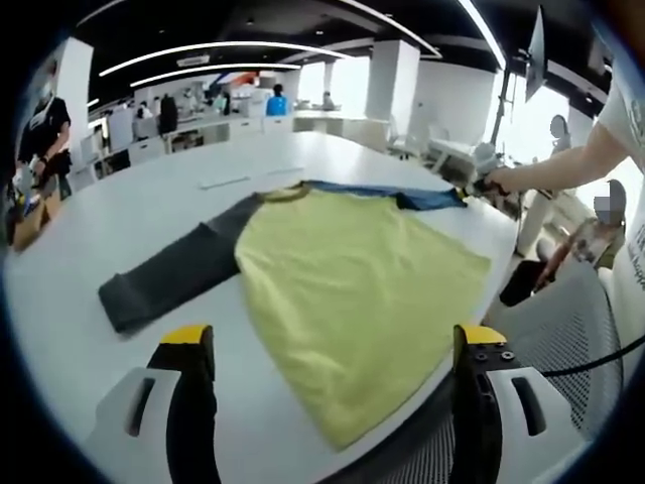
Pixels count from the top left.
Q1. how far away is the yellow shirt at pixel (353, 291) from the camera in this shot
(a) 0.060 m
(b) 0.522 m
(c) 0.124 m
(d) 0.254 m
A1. (d)

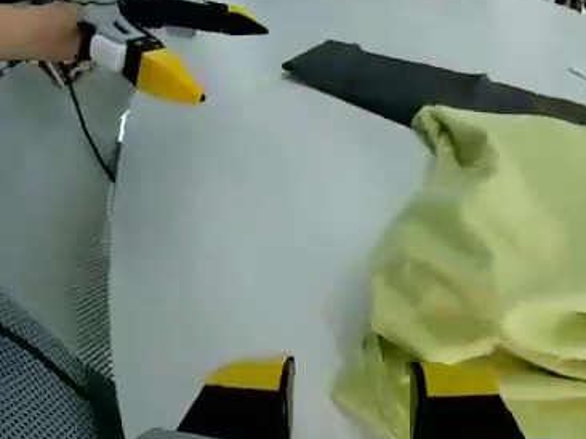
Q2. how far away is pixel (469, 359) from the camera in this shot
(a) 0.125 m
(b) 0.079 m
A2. (a)

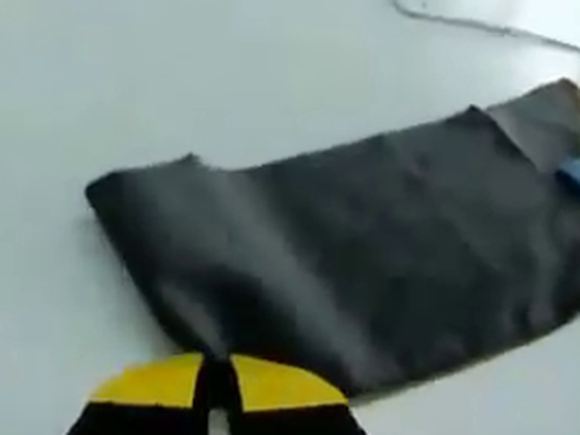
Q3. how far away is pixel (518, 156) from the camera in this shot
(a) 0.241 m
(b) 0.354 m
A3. (a)

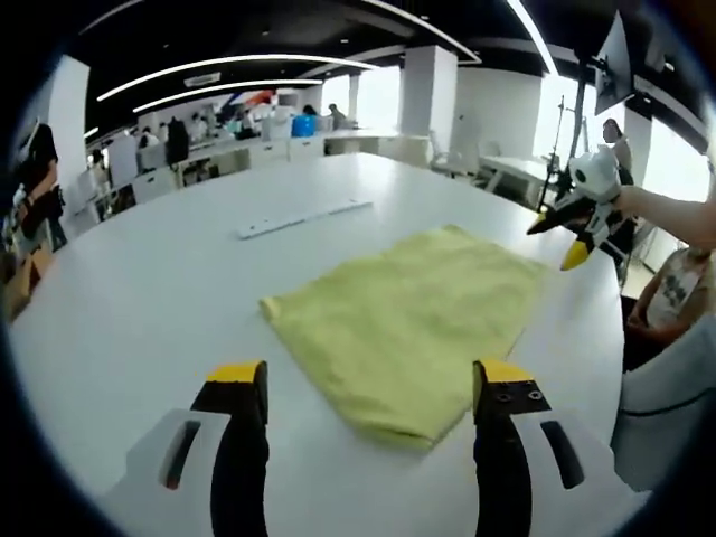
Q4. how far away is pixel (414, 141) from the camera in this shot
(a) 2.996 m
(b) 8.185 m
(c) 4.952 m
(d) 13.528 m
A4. (a)

